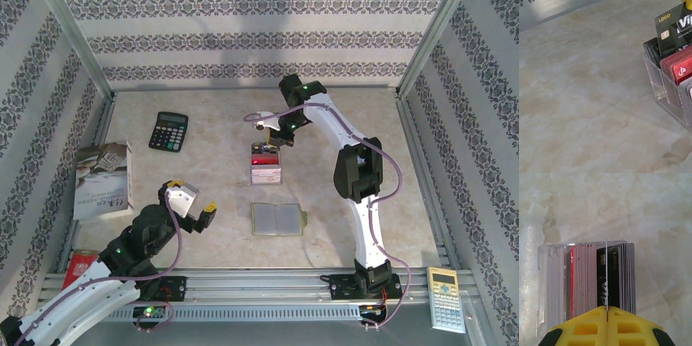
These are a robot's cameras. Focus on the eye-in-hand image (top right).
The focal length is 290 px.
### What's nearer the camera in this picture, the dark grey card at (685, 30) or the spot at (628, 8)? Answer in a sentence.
The dark grey card at (685, 30) is closest.

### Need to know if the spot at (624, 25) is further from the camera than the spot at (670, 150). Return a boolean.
true

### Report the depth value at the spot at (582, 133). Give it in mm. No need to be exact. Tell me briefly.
Somewhere near 369 mm.

